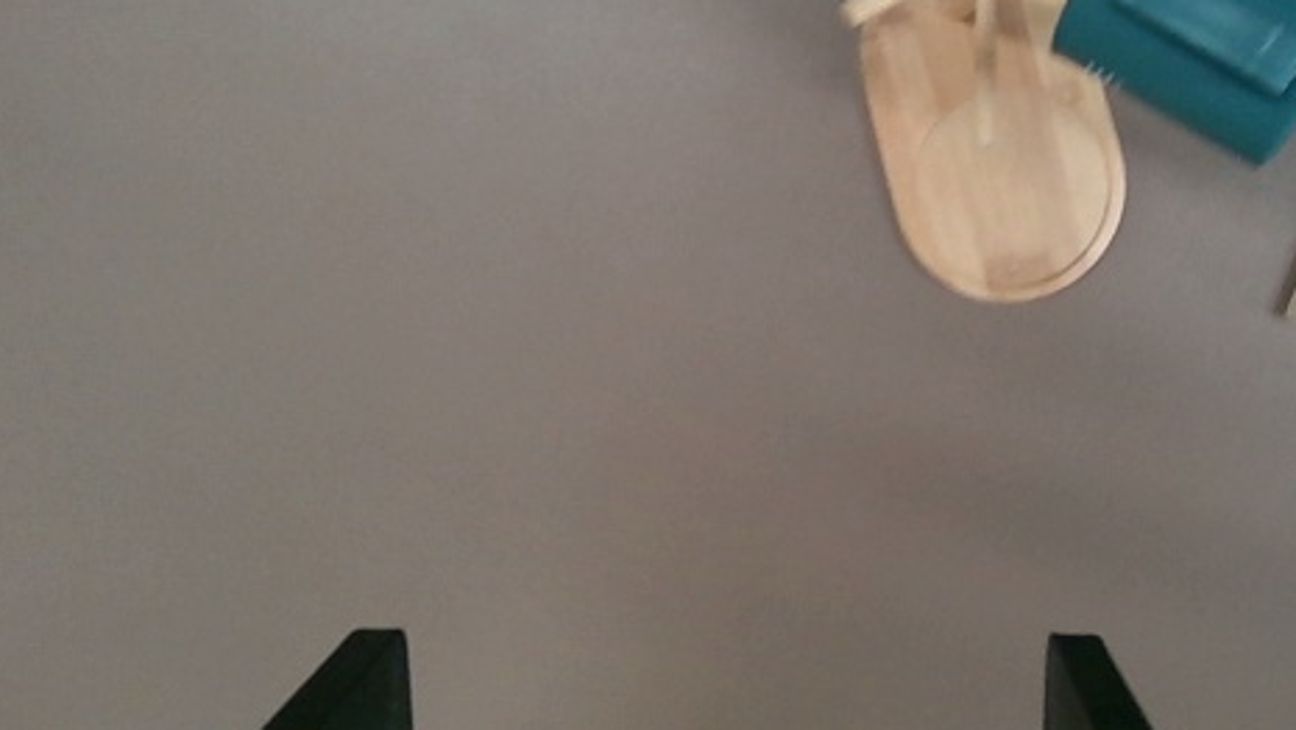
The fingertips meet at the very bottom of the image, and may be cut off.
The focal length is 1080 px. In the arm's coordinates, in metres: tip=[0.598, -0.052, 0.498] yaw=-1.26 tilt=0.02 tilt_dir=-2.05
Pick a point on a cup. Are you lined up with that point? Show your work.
Cup: pixel (1208, 18)
Going straight down, the gripper lands at: (766, 307)
Offset right in the picture ≈ 0.157 m
Offset up in the picture ≈ 0.130 m
Picture right, in the arm's axes = (cos(yaw), sin(yaw)) = (cos(-1.26), sin(-1.26)) = (0.306, -0.952)
Picture up, in the arm's axes = (-sin(yaw), cos(yaw)) = (0.952, 0.306)
Move = offset right * picture right + offset up * picture up = 0.157 * (0.306, -0.952) + 0.130 * (0.952, 0.306) = (0.172, -0.110) m
Target = tip + move = (0.598, -0.052) + (0.172, -0.110) = (0.770, -0.162) m
Distance to move = sqrt(0.172^2 + (-0.110)^2) = 0.204 m
Lined up (within 0.02 m)? 0.204 >= 0.02, so no
